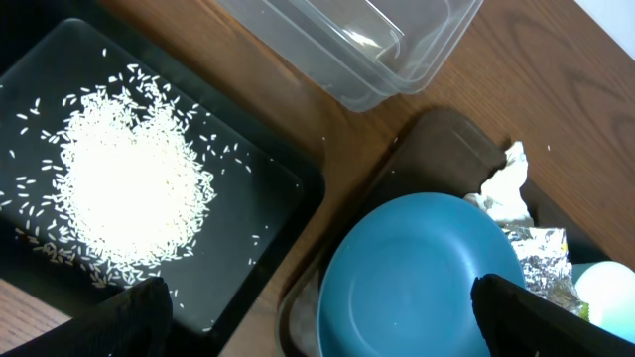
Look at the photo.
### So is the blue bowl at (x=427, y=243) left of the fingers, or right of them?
The answer is right.

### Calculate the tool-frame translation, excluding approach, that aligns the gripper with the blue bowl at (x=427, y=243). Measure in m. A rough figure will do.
In the gripper's frame, pointing the fingers straight at the blue bowl at (x=427, y=243) calls for a shift of 0.11 m to the right and 0.13 m down.

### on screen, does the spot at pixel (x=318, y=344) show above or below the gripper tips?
In the photo, the spot at pixel (x=318, y=344) is below the gripper tips.

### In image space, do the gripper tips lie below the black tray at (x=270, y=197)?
Yes.

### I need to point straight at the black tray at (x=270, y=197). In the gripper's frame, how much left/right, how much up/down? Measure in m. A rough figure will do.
Move the gripper 0.04 m to the left and 0.07 m down.

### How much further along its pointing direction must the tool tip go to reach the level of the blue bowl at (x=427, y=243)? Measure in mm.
Approx. 191 mm.

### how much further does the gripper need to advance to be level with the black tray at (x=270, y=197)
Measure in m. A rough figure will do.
0.18 m along the approach axis.

